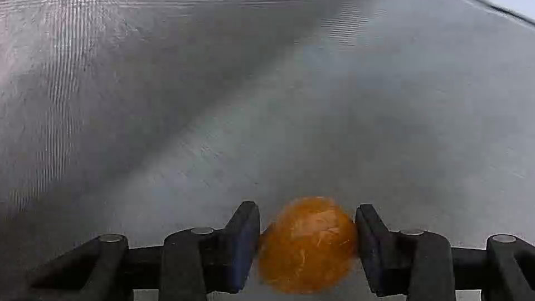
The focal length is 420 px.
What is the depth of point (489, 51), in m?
0.223
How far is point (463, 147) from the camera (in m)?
0.198
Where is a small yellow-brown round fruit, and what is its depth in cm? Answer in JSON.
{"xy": [307, 251], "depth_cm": 12.5}
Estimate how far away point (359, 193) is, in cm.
19.5
